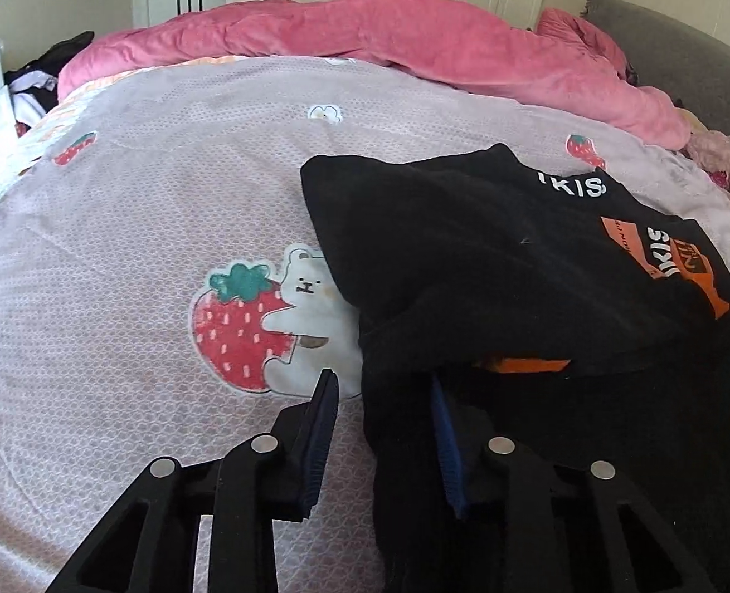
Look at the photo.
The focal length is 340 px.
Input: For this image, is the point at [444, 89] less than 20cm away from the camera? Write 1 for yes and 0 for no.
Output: 0
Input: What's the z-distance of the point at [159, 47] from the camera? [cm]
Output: 44.6cm.
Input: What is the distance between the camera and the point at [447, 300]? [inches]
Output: 4.6in.
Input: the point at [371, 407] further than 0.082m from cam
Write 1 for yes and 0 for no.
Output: 1
